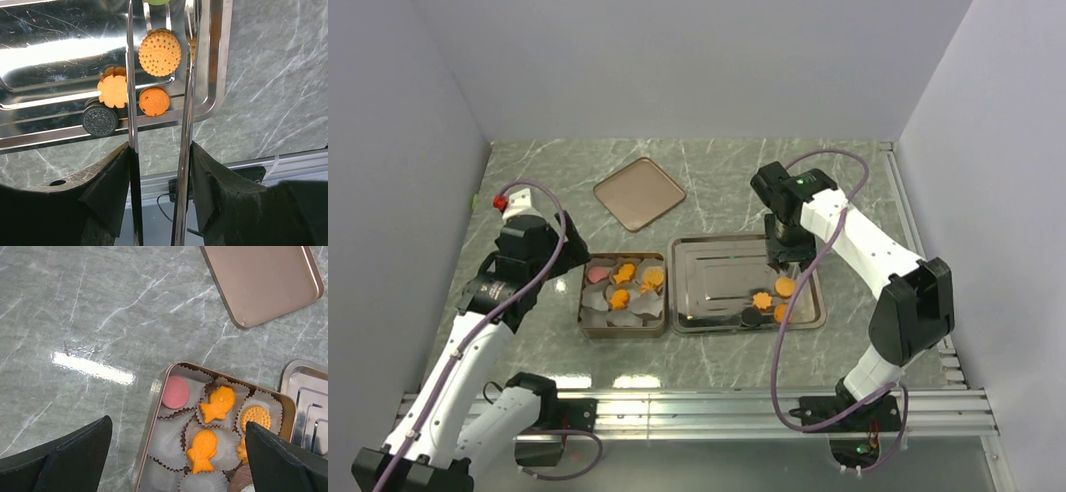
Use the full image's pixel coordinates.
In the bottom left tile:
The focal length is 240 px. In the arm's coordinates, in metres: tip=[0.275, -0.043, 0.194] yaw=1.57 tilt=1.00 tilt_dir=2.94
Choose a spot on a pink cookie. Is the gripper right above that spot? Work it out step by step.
Pink cookie: at (174, 391)
Where the gripper would land: (142, 420)
Gap right in the picture ≈ 0.038 m
Gap up in the picture ≈ 0.038 m
Picture right, in the arm's axes = (cos(yaw), sin(yaw)) = (cos(1.57), sin(1.57)) = (0.001, 1.000)
Picture up, in the arm's axes = (-sin(yaw), cos(yaw)) = (-1.000, 0.001)
Move = gap right × picture right + gap up × picture up = 0.038 × (0.001, 1.000) + 0.038 × (-1.000, 0.001) = (-0.038, 0.038) m
Goal = tip + move = (0.275, -0.043) + (-0.038, 0.038) = (0.237, -0.005) m
Length of the move = √((-0.038)² + 0.038²) = 0.054 m
Lined up (within 0.02 m)? 0.054 ≥ 0.02, so no
